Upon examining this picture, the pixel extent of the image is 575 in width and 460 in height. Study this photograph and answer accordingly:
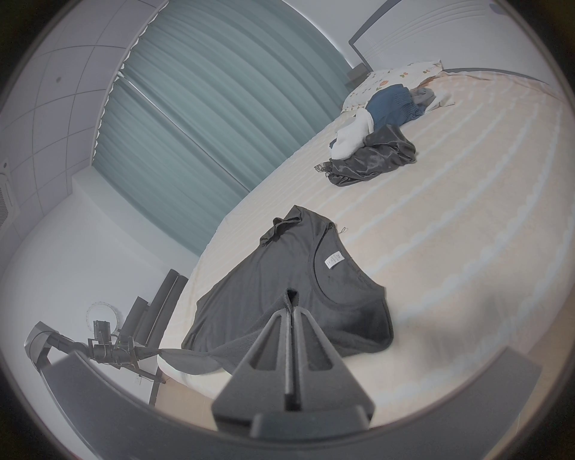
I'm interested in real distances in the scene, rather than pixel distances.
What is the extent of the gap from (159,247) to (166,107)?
6.365 ft

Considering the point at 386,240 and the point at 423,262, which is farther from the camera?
the point at 386,240

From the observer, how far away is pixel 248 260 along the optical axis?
49.0 centimetres

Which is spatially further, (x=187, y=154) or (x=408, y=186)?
(x=187, y=154)

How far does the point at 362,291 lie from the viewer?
187 mm

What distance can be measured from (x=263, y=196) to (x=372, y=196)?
2.450 feet

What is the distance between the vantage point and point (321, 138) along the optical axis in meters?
0.916

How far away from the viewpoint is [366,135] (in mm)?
335

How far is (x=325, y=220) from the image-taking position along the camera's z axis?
33.9cm

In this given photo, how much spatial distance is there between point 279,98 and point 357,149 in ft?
4.543

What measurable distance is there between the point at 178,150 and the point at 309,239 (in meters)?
1.971

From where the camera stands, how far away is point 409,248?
0.177m

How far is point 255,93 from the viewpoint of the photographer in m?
1.183

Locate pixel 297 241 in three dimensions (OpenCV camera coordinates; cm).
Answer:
(2.6, 2.8, 36.6)

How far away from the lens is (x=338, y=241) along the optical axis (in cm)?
27.9

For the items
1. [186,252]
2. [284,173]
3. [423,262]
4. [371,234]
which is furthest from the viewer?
[186,252]

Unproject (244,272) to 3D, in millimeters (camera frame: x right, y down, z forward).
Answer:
(-129, 129, 460)

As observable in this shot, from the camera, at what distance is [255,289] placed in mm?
362

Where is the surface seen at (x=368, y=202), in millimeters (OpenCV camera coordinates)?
(162, -54, 285)

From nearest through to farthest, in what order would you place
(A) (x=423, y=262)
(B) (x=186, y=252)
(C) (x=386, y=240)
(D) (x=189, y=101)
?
(A) (x=423, y=262), (C) (x=386, y=240), (D) (x=189, y=101), (B) (x=186, y=252)

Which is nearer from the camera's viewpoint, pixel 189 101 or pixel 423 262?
pixel 423 262

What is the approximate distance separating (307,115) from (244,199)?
40.94 inches

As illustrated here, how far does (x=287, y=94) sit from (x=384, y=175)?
4.920 ft
